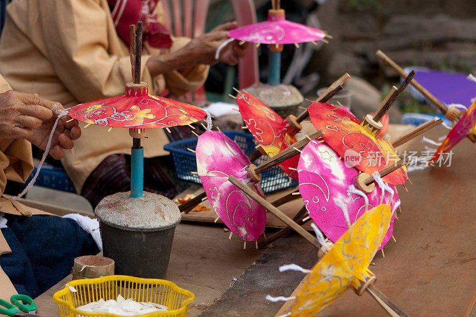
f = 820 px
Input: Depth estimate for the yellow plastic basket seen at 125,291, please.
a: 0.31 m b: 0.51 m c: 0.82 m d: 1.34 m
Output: d
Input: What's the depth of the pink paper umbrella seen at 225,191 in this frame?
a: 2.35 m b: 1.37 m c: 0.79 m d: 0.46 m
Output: b
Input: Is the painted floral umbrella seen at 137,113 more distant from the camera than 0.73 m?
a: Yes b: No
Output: a
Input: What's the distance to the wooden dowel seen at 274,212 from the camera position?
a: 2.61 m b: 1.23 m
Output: b
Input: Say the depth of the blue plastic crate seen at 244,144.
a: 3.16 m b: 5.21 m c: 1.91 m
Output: c
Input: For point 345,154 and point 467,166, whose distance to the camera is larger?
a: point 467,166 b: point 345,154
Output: a
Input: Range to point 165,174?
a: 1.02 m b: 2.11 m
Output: b
